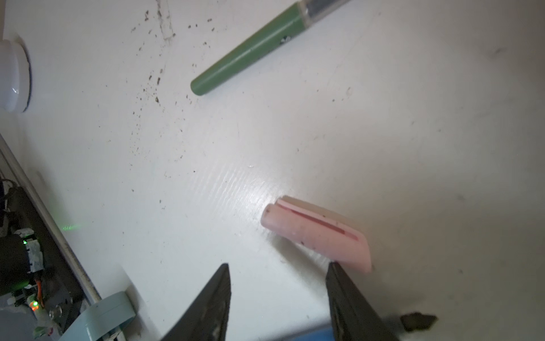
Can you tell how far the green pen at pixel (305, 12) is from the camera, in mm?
90

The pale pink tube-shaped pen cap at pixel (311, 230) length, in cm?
5.7

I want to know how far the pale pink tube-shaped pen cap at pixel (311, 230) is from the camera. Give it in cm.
9.7

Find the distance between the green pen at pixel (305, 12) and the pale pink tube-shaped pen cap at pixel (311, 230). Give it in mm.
99

